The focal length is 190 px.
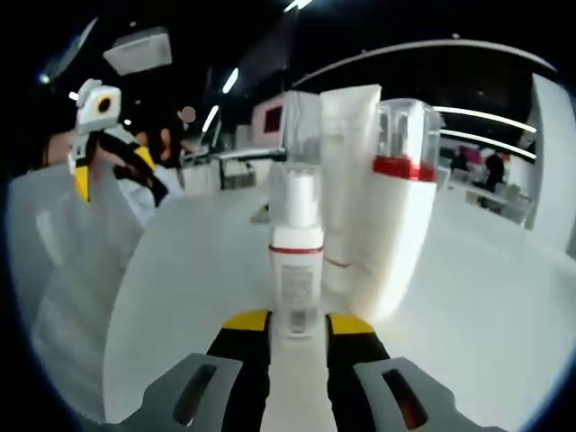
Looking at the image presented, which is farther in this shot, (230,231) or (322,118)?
(230,231)

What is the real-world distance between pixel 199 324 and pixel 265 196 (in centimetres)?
43.5

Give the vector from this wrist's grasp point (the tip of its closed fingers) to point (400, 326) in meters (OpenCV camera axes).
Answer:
(0.075, 0.031, 0.002)

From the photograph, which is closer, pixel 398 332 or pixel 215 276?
pixel 398 332

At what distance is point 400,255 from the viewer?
10.9 cm

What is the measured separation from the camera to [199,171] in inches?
64.14

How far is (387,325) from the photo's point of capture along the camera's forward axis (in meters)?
0.133

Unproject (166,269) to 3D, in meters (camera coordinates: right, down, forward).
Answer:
(-0.165, 0.055, 0.191)

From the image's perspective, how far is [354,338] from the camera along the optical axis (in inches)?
2.96

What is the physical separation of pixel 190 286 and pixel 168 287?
2.7cm

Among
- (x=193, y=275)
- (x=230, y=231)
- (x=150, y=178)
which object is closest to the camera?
(x=193, y=275)

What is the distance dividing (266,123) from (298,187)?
83.6 cm

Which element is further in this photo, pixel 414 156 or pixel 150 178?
pixel 150 178

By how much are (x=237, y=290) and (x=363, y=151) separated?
168mm

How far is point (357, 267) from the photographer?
0.140 metres

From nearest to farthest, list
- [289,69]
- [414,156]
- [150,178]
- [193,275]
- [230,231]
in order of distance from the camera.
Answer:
[414,156] < [193,275] < [230,231] < [289,69] < [150,178]

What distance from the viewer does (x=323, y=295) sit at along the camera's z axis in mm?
171

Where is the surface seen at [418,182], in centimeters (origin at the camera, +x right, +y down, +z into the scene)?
(6.7, -2.4, 9.1)

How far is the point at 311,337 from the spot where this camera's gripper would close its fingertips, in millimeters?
30

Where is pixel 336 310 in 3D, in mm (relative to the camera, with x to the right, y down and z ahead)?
(32, 75, 154)

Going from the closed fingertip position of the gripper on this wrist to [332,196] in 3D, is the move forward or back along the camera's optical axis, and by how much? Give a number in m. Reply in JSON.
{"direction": "forward", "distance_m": 0.029}

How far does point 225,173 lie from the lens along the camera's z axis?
169.2cm

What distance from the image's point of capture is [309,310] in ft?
0.338

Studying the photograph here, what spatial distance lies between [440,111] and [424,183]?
187.25 inches

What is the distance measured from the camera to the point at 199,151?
131.1 cm

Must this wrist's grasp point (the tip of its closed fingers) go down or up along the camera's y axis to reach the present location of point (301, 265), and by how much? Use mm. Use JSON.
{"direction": "up", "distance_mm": 36}

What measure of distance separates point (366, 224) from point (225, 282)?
150mm
